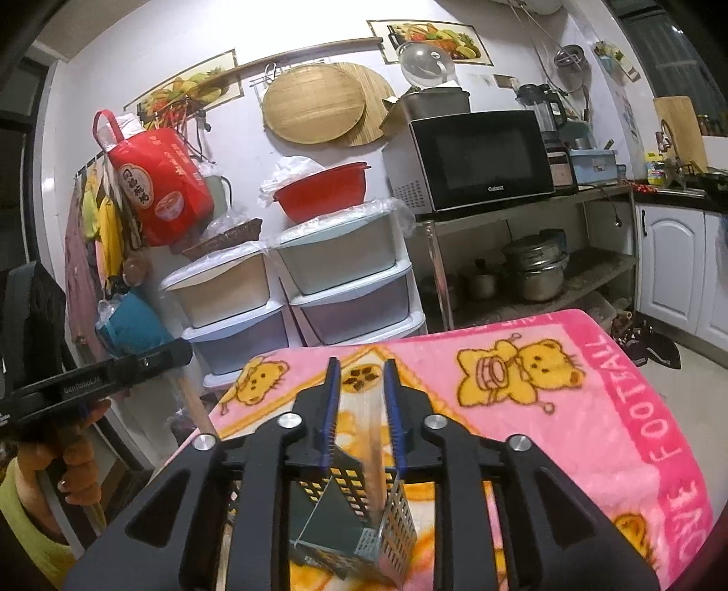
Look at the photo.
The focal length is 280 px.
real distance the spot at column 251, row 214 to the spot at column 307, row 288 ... 28.8 cm
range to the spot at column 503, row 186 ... 64.5 cm
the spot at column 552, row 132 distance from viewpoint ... 69.6 cm
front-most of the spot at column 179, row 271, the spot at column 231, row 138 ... the spot at column 179, row 271
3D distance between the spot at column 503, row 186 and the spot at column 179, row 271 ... 92.2 cm
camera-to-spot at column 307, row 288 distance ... 72.4 cm
